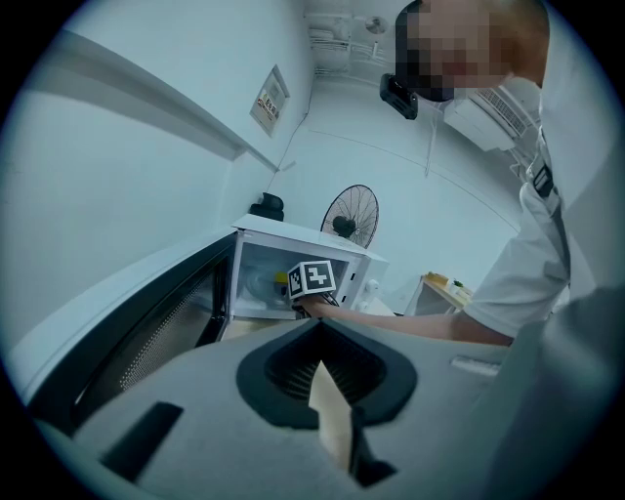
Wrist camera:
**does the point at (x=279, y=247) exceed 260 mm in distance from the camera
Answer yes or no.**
yes

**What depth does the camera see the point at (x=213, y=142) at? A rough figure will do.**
792 mm

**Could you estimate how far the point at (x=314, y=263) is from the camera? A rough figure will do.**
292 mm

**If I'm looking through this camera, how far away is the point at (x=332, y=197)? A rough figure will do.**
1731 mm

